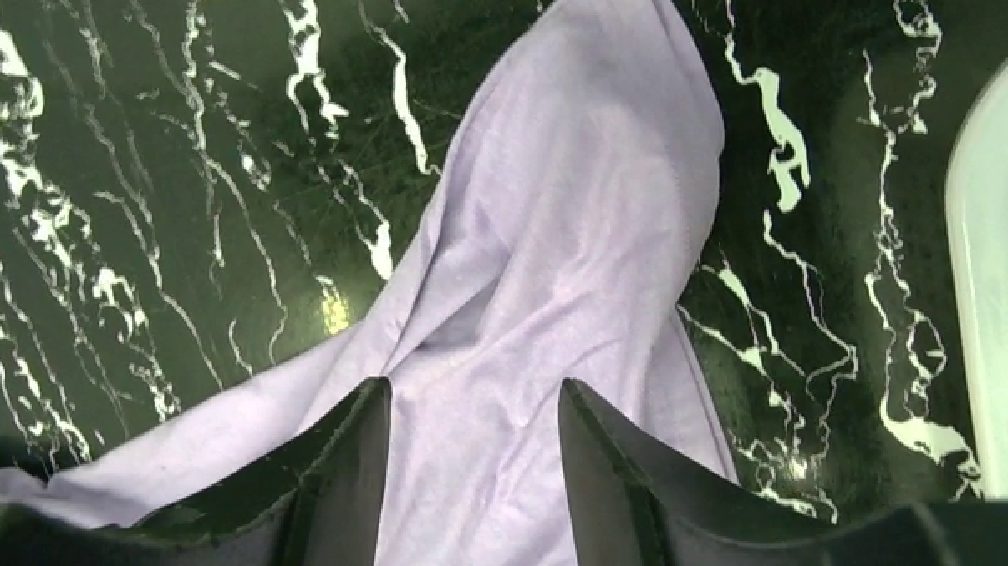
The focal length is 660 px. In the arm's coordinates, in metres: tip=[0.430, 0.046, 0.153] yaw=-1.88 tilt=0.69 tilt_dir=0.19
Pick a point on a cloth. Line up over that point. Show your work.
Cloth: at (545, 267)
Spot straight below the gripper: (593, 275)
Error right in the image ≈ -0.021 m
Error up in the image ≈ 0.002 m
Image right, in the arm's axes = (cos(yaw), sin(yaw)) = (cos(-1.88), sin(-1.88)) = (-0.304, -0.953)
Image up, in the arm's axes = (-sin(yaw), cos(yaw)) = (0.953, -0.304)
Move = error right × image right + error up × image up = -0.021 × (-0.304, -0.953) + 0.002 × (0.953, -0.304) = (0.008, 0.019) m
Target = tip + move = (0.430, 0.046) + (0.008, 0.019) = (0.438, 0.065) m
Length of the move = √(0.008² + 0.019²) = 0.021 m
Lined up to begin with (within 0.02 m)? 0.021 ≥ 0.02, so no
